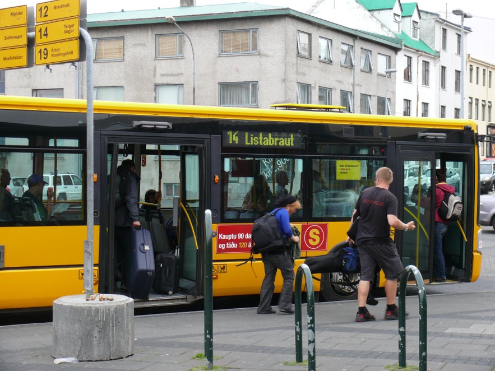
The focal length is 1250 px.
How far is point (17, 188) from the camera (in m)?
13.638
